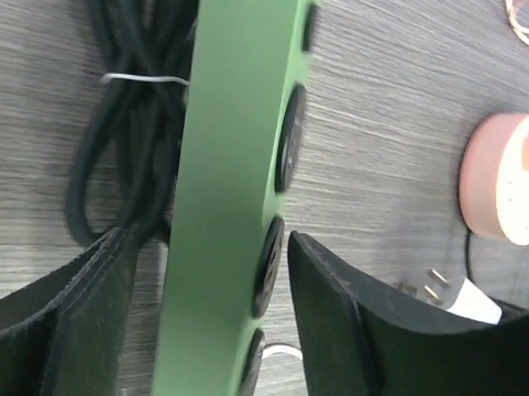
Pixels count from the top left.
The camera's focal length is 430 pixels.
1. To come at the pink adapter from its side facing the gripper, should you approach it from its right or left, in the camera's view?
left
2. Which side should I shove the pink adapter from, right or left, so it slides out of the frame across the closer side edge?
left
